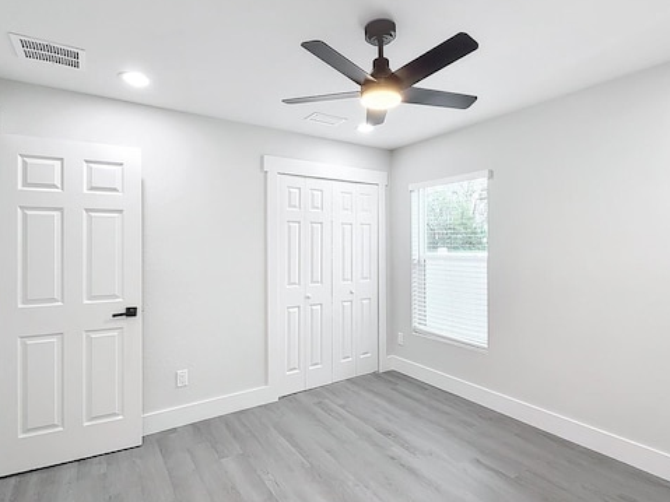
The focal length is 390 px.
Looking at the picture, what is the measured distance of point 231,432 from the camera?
3071mm

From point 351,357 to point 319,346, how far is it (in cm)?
46

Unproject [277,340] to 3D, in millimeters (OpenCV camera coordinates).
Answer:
(-530, 831, 3689)

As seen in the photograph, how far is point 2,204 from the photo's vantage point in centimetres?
250

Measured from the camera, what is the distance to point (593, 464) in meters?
2.55

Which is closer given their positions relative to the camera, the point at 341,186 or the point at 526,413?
the point at 526,413

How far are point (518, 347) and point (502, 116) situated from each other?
76.7 inches

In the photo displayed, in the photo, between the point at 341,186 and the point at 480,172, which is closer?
the point at 480,172

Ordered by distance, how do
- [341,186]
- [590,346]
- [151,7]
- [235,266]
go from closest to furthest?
[151,7]
[590,346]
[235,266]
[341,186]

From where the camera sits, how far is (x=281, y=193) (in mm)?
3731

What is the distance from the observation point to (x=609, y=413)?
267cm

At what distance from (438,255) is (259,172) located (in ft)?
6.42

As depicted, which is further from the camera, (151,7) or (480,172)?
(480,172)

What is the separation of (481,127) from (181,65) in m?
2.51

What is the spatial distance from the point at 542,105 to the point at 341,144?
1.89 metres

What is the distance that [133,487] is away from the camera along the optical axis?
2.39 m

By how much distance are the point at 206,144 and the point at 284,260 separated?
1.23 m

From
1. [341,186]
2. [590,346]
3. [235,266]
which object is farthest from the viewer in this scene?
[341,186]

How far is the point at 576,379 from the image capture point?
9.34 feet

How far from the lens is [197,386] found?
3.30 metres

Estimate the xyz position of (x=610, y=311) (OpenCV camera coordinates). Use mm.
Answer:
(1884, 410, 2663)

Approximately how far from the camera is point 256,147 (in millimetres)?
3575

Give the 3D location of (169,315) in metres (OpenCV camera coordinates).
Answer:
(-1.31, 0.51, 3.17)
